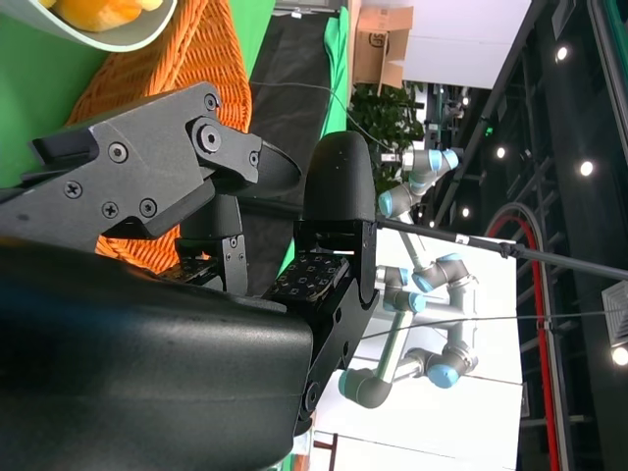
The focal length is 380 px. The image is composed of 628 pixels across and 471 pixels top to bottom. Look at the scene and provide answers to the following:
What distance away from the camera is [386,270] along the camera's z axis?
5.146 ft

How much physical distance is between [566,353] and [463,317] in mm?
2638

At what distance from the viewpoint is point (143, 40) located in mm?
254

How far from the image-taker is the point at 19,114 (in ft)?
0.86

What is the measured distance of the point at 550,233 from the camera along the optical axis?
4.32 metres

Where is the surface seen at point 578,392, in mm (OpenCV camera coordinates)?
(2317, 1415, 3361)

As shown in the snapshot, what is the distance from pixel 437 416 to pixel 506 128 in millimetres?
4980

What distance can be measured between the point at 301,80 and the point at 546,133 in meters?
4.68

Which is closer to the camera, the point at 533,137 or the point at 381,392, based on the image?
the point at 381,392

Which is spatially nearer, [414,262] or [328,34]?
[328,34]

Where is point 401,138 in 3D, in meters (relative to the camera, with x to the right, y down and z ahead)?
(1.065, -1.227, 4.885)

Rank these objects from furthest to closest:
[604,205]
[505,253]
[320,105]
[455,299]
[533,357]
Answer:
[533,357], [604,205], [455,299], [320,105], [505,253]

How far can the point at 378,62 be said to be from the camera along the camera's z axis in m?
2.39

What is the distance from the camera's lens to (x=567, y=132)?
13.094ft

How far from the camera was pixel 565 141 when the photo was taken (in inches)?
157.83

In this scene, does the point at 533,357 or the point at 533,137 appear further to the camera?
the point at 533,137

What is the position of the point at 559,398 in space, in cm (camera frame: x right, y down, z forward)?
(214.7, 146.6, 335.7)

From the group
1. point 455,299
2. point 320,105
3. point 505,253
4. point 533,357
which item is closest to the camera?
point 505,253

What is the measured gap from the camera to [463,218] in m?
5.58

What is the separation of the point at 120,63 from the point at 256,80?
919 mm

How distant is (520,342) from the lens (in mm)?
4226

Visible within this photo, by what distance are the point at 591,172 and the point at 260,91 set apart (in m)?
3.58

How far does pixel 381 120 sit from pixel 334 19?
3.73 metres
